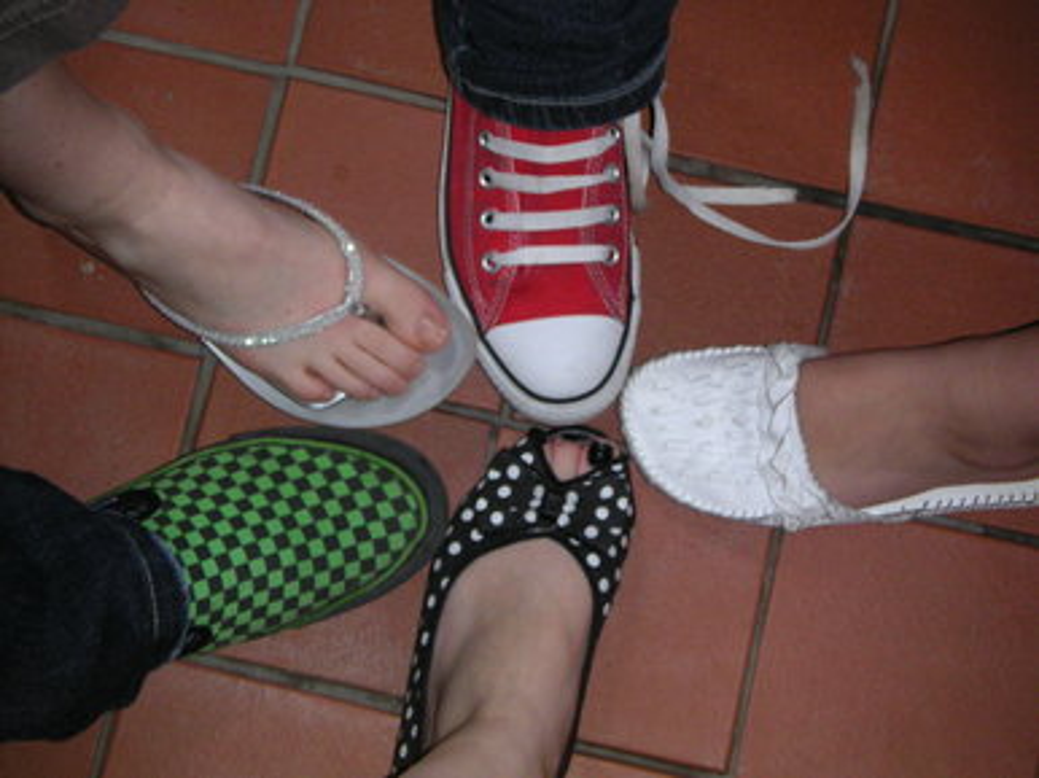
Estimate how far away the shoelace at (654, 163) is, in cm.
110.9
